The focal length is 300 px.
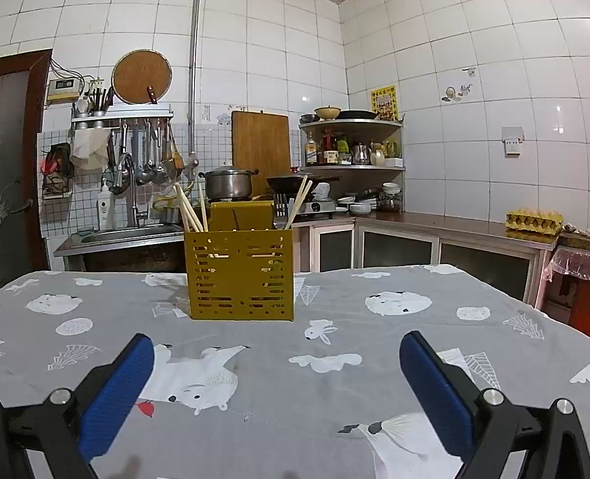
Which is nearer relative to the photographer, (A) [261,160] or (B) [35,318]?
(B) [35,318]

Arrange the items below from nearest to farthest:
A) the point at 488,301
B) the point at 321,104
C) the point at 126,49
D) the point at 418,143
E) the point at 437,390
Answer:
the point at 437,390, the point at 488,301, the point at 126,49, the point at 418,143, the point at 321,104

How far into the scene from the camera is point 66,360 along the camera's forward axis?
25.7 cm

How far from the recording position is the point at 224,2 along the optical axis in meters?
1.623

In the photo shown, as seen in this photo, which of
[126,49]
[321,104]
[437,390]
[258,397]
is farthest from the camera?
[321,104]

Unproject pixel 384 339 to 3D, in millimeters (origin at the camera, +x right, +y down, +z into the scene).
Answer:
(113, 123, 349)

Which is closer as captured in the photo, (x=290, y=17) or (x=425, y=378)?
(x=425, y=378)

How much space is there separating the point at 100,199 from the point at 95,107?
51.8 centimetres

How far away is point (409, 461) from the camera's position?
0.528ft

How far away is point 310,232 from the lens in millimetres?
1551

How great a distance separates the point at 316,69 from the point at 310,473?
2522mm

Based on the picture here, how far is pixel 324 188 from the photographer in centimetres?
203.0

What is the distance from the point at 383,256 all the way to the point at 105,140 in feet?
5.323

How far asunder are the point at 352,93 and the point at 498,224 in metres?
1.605

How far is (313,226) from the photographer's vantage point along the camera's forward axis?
61.34 inches

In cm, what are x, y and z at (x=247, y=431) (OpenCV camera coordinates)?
(-3.6, 15.2, 20.1)

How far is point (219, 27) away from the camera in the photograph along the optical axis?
1.648 meters

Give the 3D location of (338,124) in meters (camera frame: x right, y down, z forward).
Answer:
(0.308, -0.804, 1.977)

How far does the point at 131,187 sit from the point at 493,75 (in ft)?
7.251

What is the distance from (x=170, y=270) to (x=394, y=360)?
1.148 m

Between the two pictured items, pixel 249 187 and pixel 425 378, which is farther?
pixel 249 187

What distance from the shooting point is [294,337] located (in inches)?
14.41

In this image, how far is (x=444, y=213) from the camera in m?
1.816
